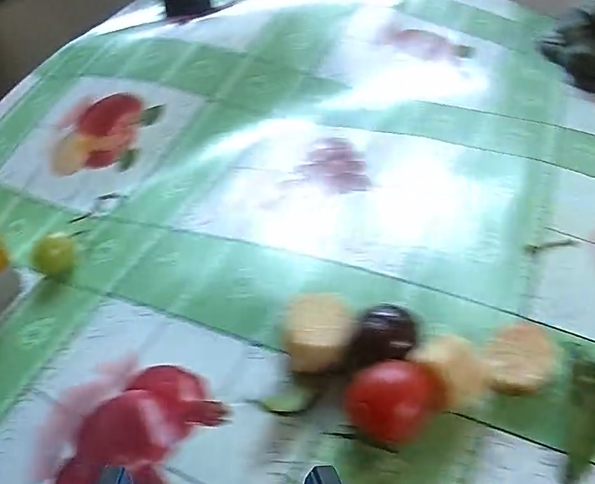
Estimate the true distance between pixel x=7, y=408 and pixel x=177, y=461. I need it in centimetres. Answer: Roughly 10.2 centimeters in a straight line.
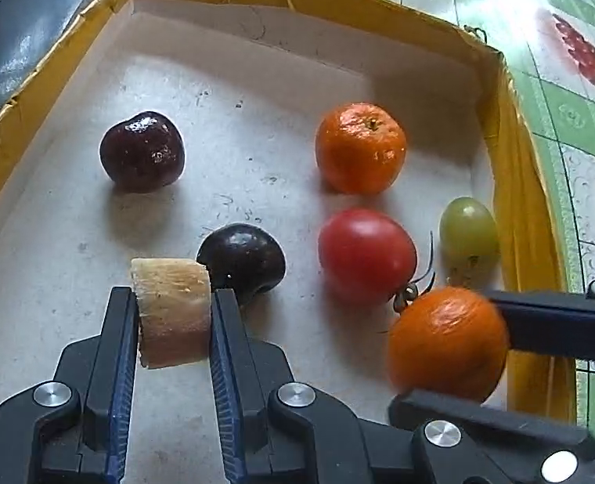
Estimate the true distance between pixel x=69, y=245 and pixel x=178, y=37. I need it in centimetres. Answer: Roughly 11.8 centimeters in a straight line.
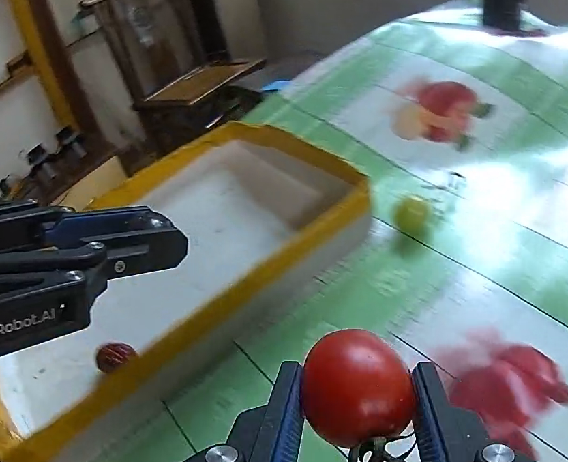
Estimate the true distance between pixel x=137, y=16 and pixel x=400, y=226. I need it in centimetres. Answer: Roughly 172.7 centimeters in a straight line.
